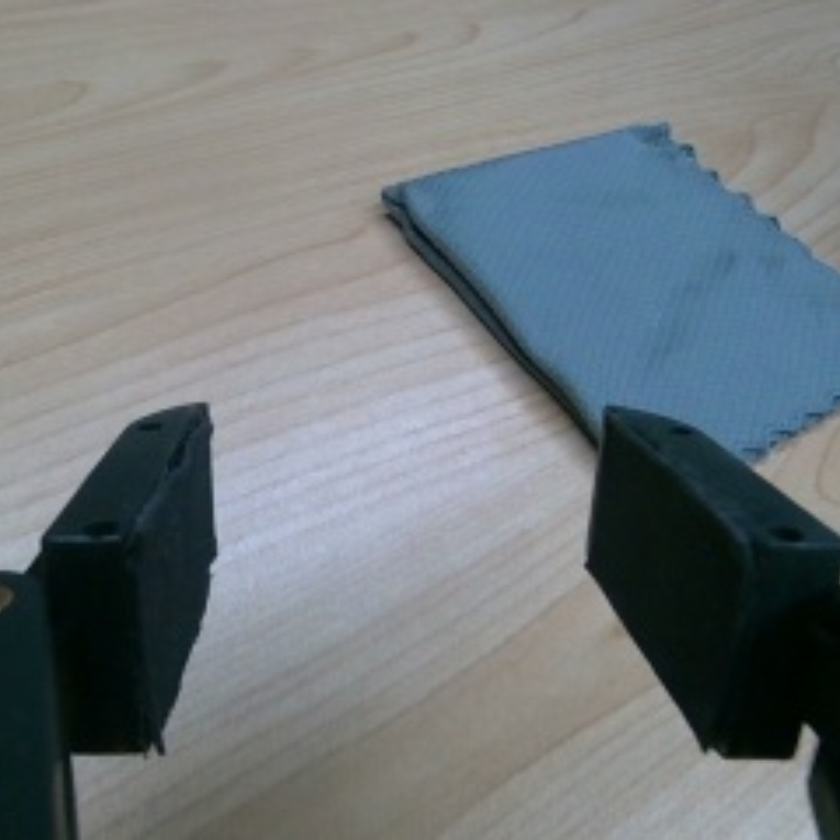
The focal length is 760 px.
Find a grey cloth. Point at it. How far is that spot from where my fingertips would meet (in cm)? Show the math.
Where the fingertips would meet: at (394, 471), depth ≈ 11.4 cm
Grey cloth: at (670, 313), depth ≈ 21.8 cm
Forward = object depth - fingertip depth = 21.8 - 11.4 = 10.4 cm
Right of the fingertips ≈ 8.8 cm
Down from the fingertips ≈ -3.8 cm
Distance = √(forward² + right² + down²) = √(10.4² + 8.8² + (-3.8)²) = 14.1 cm
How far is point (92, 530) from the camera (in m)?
0.072
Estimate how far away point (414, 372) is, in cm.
19.3
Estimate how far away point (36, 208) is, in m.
0.206
